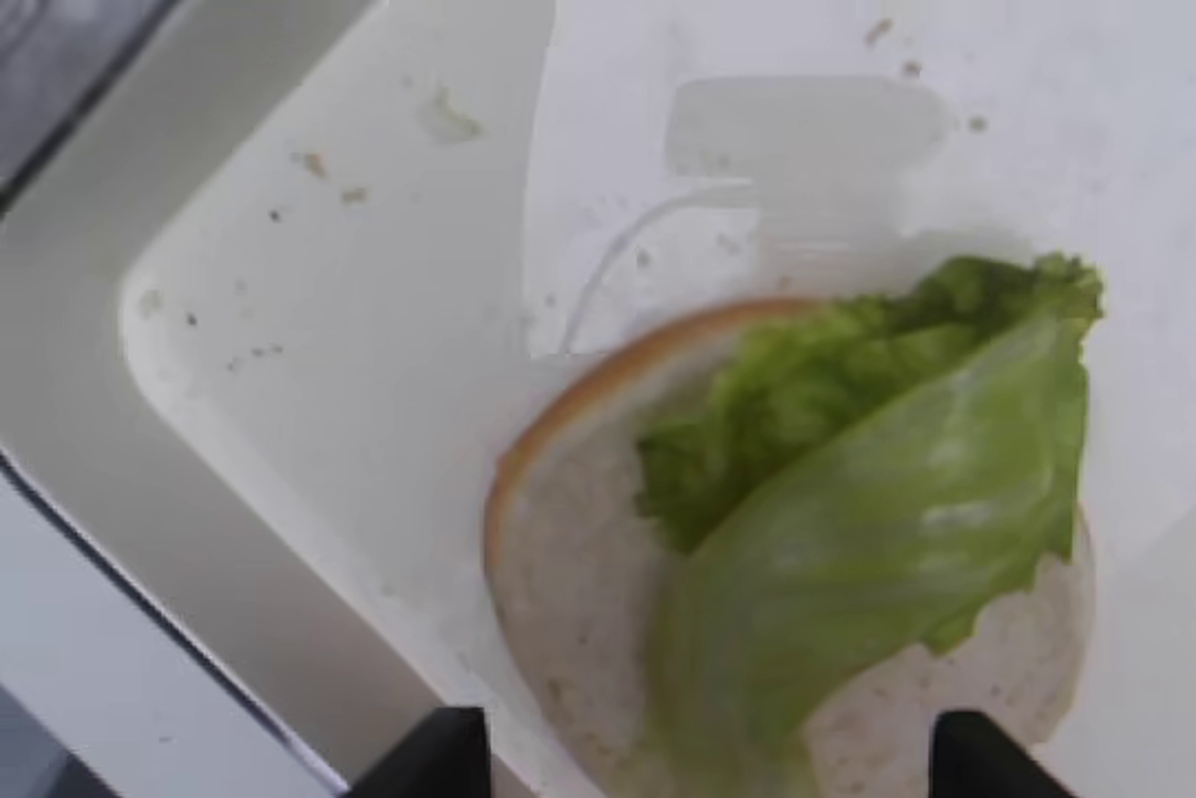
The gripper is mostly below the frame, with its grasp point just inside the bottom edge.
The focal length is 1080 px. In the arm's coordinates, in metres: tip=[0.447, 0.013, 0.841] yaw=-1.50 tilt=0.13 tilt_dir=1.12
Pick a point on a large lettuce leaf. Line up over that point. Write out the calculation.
Large lettuce leaf: pixel (808, 376)
Going straight down, the gripper lands at: (737, 656)
Offset right in the image ≈ 0.008 m
Offset up in the image ≈ 0.039 m
Image right, in the arm's axes = (cos(yaw), sin(yaw)) = (cos(-1.50), sin(-1.50)) = (0.071, -0.997)
Image up, in the arm's axes = (-sin(yaw), cos(yaw)) = (0.997, 0.071)
Move = offset right × image right + offset up × image up = 0.008 × (0.071, -0.997) + 0.039 × (0.997, 0.071) = (0.039, -0.005) m
New position = tip + move = (0.447, 0.013) + (0.039, -0.005) = (0.486, 0.008) m
Length of the move = √(0.039² + (-0.005)²) = 0.039 m
Lined up already (within 0.02 m)? 0.039 ≥ 0.02, so no
